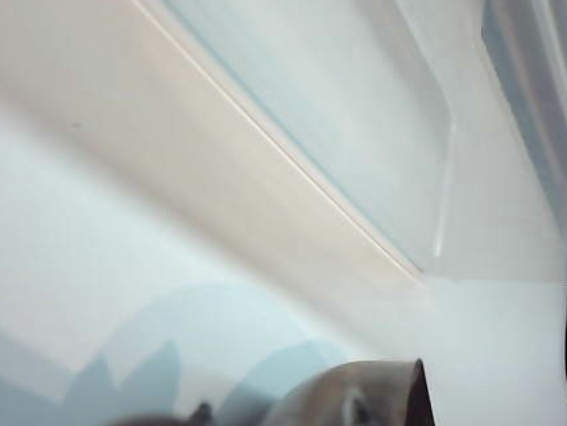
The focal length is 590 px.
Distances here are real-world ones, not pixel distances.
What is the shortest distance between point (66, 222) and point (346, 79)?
150mm

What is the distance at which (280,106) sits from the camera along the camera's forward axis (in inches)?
8.39

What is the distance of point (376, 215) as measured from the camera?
0.280m

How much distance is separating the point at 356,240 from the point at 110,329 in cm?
13.6

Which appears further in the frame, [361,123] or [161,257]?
[361,123]

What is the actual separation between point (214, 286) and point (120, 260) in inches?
1.45

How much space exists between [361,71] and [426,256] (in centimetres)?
12.0

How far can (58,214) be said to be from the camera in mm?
140

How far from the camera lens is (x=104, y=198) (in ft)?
0.493

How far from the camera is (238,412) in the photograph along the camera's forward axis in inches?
7.56

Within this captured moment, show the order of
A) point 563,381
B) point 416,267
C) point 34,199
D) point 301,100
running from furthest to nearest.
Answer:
point 563,381, point 416,267, point 301,100, point 34,199

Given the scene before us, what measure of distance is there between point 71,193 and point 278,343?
9.7 centimetres

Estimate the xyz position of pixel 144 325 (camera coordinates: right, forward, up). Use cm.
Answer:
(-3.6, 16.0, -2.9)

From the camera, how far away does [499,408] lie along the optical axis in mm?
442

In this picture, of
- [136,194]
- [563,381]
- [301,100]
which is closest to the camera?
[136,194]

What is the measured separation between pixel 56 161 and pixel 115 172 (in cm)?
1.6

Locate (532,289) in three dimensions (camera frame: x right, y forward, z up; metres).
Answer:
(0.231, 0.540, -0.071)

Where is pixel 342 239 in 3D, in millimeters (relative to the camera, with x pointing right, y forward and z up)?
(25, 253, -11)

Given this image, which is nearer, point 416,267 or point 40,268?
point 40,268

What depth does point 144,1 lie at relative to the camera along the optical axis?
16.1cm

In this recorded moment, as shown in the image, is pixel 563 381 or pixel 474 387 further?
pixel 563 381

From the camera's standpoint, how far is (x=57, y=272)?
13.9cm

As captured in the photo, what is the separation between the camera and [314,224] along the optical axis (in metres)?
0.234
